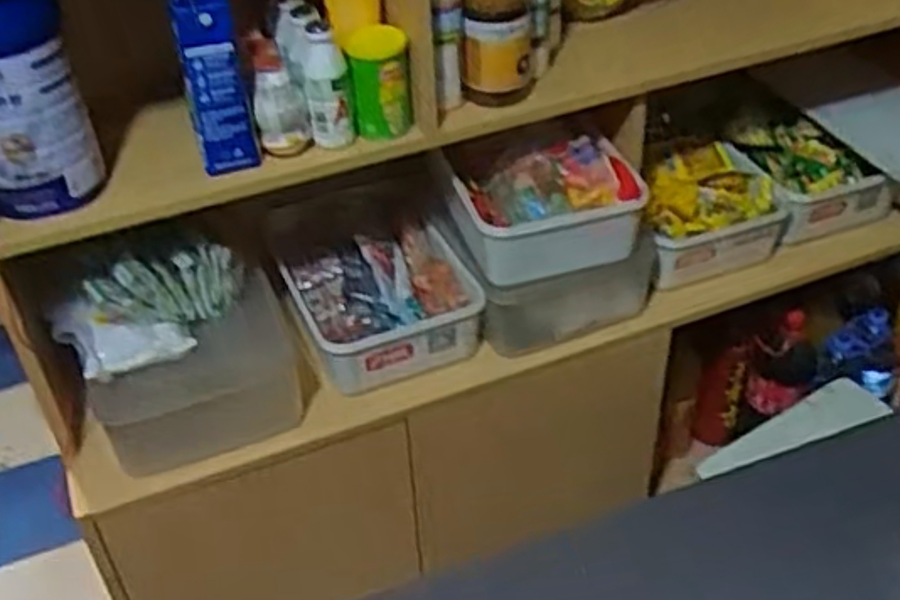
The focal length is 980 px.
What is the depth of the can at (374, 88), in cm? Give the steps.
Endpoints: (374, 24), (382, 140)
Real size ≈ 13.4 cm
Apparent size = √((382 - 374)² + (140 - 24)²) = 116 px
Distance = focal length × real size / apparent size = 980 × 13.4 / 116 = 113.2 cm
